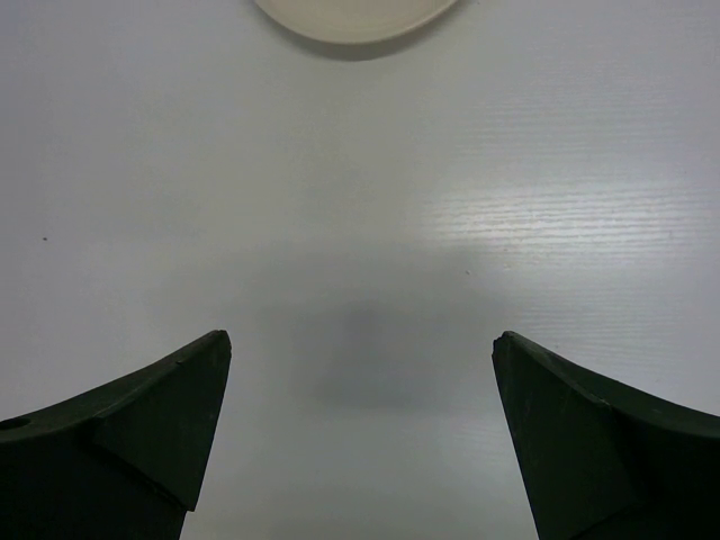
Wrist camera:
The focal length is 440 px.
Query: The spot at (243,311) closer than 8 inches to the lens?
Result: No
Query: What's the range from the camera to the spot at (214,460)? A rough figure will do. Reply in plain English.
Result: It's 14 inches away.
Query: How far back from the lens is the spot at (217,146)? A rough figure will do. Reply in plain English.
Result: Estimated at 13 inches.
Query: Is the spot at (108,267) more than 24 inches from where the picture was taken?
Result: No
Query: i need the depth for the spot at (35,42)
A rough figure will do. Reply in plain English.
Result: Estimated at 14 inches.
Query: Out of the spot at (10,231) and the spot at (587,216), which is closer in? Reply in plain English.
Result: Should be the spot at (587,216).
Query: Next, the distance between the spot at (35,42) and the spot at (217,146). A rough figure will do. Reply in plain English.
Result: They're about 7 inches apart.
